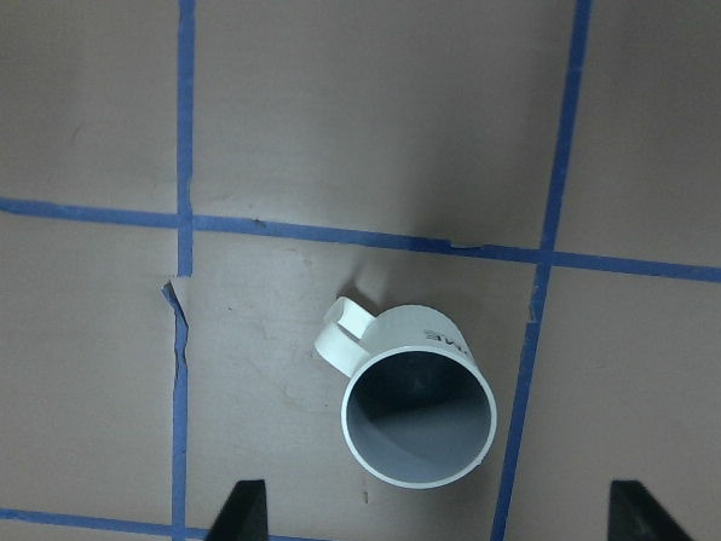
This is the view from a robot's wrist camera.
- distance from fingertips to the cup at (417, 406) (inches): 9.1
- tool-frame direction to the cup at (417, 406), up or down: down
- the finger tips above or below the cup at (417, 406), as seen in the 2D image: below
